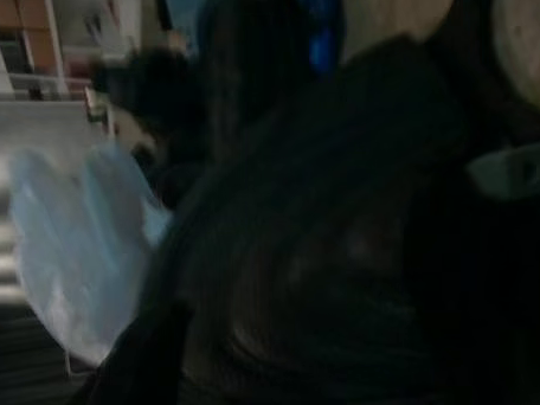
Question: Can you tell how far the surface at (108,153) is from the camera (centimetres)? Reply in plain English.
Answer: Relative to the camera, the surface at (108,153) sits at a depth of 30.7 centimetres.

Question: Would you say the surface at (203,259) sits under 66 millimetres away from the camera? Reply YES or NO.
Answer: NO

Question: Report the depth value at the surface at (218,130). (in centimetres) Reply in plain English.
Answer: Looking through the camera, the surface at (218,130) is about 20.0 centimetres away.

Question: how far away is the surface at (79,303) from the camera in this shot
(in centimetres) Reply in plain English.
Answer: In camera coordinates, the surface at (79,303) has a depth of 25.1 centimetres.

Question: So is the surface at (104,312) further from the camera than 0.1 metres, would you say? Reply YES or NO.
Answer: YES

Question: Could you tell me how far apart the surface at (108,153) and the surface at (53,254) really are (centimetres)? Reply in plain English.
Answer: The distance of the surface at (108,153) from the surface at (53,254) is about 7.4 centimetres.

